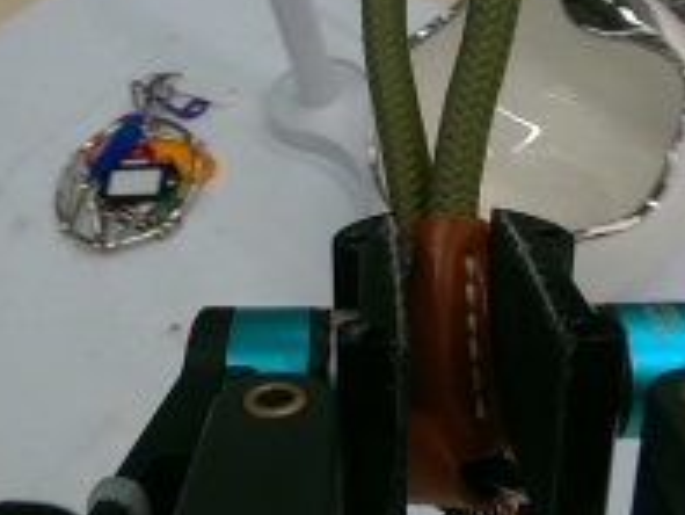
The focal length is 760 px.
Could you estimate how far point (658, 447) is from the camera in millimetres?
66

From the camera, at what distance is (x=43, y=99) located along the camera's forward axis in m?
0.483

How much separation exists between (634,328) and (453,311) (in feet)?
0.076

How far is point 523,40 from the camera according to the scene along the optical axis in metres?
0.313

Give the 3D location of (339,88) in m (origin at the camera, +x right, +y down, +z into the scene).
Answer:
(-0.002, -0.091, 0.409)

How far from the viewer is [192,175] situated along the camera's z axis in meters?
0.410

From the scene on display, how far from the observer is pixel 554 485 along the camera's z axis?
7.8cm

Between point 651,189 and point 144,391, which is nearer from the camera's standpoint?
point 651,189

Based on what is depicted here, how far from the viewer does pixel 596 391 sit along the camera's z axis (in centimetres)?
7.4

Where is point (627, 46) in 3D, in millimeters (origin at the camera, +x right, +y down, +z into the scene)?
(101, -75, 263)

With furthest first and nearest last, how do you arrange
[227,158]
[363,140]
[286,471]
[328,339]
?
[227,158] → [363,140] → [328,339] → [286,471]

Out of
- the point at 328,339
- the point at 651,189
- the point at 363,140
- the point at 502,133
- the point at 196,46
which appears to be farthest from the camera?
the point at 196,46

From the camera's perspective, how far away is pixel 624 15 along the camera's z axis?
0.255 m

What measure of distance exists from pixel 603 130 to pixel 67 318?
26.9 centimetres

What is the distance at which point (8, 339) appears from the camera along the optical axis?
1.256ft

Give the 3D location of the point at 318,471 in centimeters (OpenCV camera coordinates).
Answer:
(-0.2, 1.7, 6.0)

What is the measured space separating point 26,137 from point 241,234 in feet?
0.566

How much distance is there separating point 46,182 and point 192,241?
0.111 m

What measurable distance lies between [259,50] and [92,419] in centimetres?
24.2

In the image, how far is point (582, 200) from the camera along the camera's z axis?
33.1 cm

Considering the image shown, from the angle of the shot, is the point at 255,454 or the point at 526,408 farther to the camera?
the point at 526,408

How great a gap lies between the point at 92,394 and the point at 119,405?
16mm
